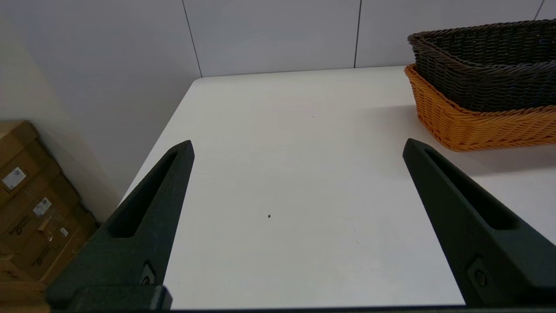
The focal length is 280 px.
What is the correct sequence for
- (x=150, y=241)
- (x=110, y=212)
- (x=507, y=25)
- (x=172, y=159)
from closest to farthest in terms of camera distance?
(x=150, y=241) < (x=172, y=159) < (x=507, y=25) < (x=110, y=212)

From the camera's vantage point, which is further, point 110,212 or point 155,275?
point 110,212

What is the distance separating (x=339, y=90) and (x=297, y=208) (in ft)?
1.13

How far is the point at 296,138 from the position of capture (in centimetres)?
49.2

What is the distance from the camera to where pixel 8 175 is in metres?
0.73

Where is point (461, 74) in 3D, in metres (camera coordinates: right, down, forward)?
(0.237, -0.113, 0.367)

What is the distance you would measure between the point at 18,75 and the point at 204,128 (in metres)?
0.55

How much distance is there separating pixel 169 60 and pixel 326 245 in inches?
23.04

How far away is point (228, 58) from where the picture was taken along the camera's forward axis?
2.239ft

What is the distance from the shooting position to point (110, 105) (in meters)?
0.74

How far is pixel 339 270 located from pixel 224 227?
5.86 inches

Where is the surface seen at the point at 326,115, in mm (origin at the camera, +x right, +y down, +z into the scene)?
(85, -86, 541)

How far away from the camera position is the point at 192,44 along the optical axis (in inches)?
25.70

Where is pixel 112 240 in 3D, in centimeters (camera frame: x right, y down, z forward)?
(-4.4, 2.1, 7.2)

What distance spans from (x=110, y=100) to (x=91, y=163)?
26.2 centimetres

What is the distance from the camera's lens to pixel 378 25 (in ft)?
2.10

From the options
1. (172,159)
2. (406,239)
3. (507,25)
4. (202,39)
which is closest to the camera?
(172,159)

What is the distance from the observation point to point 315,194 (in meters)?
0.39

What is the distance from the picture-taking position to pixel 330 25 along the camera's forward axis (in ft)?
2.09

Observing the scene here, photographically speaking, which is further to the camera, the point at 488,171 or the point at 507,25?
the point at 507,25

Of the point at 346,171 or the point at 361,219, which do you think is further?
the point at 346,171

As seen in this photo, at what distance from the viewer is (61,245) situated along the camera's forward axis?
89.1cm

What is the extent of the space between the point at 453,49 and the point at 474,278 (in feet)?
1.74
